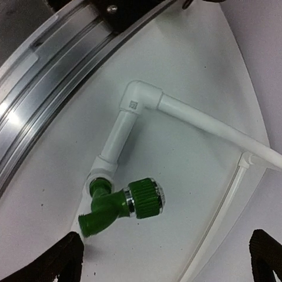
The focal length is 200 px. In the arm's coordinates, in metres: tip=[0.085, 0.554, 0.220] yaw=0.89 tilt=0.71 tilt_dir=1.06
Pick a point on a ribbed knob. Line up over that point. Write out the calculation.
Ribbed knob: pixel (146, 198)
Spot straight below the gripper: (63, 138)
Offset right in the image: about 0.035 m
Offset up in the image: about -0.029 m
Image right, in the arm's axes = (cos(yaw), sin(yaw)) = (cos(0.89), sin(0.89)) = (0.629, 0.777)
Image up, in the arm's axes = (-sin(yaw), cos(yaw)) = (-0.777, 0.629)
Move = offset right * image right + offset up * image up = 0.035 * (0.629, 0.777) + (-0.029) * (-0.777, 0.629) = (0.045, 0.009) m
Goal = tip + move = (0.085, 0.554) + (0.045, 0.009) = (0.130, 0.563) m
Length of the move = sqrt(0.045^2 + 0.009^2) = 0.046 m
Already lined up (within 0.02 m)? 0.046 >= 0.02, so no
